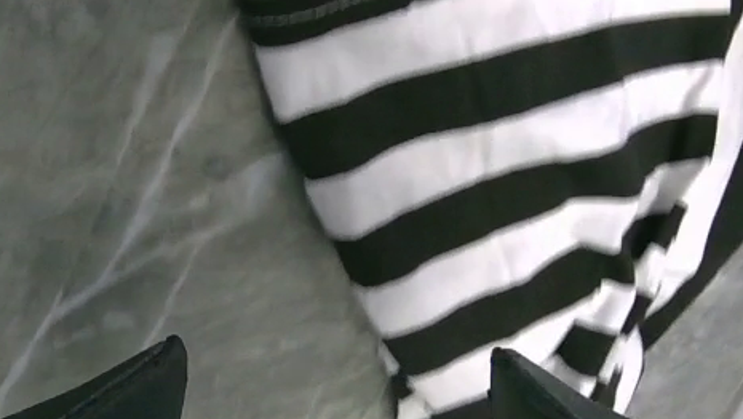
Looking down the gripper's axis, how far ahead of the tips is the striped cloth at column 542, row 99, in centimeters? Approx. 8.4 centimeters.
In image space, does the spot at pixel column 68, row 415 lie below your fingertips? Yes.
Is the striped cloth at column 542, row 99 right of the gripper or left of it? Should be right.
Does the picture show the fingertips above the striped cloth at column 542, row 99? No.
